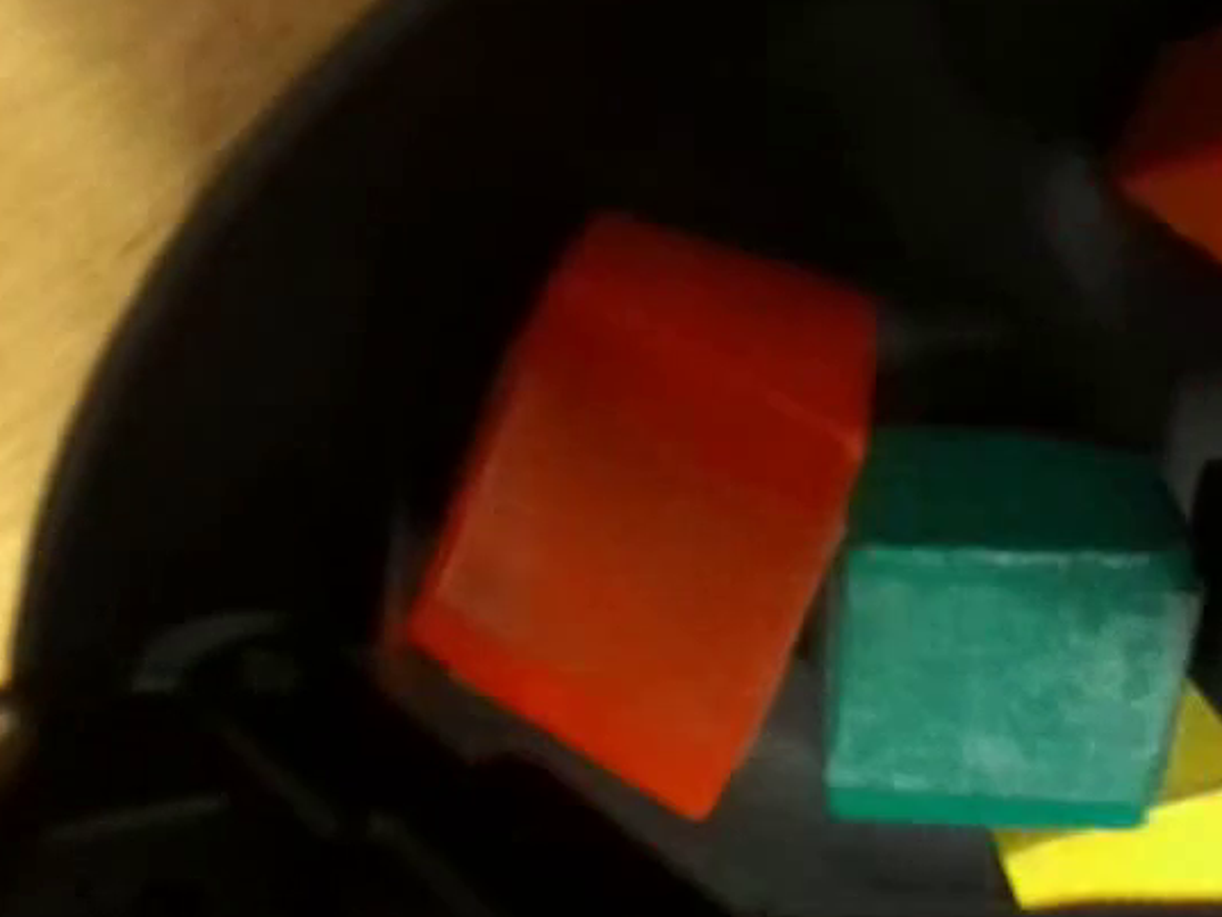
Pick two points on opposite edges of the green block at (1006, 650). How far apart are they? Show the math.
Real size ≈ 4.0 cm
Opposite edges: (997, 830), (1018, 432)
Apparent size = √((1018 - 997)² + (830 - 432)²) = 399 px
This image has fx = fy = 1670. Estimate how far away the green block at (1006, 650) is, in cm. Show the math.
Distance = focal length × real size / apparent size = 1670 × 4.0 / 399 = 16.7 cm
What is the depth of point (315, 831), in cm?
10.1
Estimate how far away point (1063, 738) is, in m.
0.157
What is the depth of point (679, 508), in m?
0.144
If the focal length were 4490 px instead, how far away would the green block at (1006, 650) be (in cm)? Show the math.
Distance = focal length × real size / apparent size = 4490 × 4.0 / 399 = 45.0 cm
